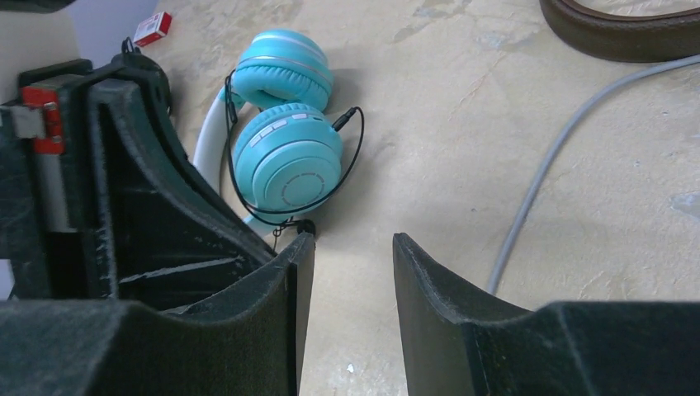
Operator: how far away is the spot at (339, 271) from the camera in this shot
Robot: ~28.0 cm
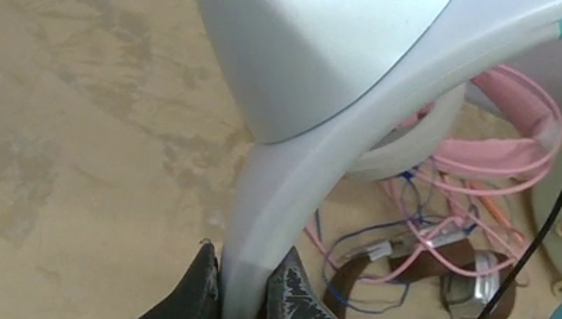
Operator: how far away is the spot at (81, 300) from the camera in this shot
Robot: ~43.7 cm
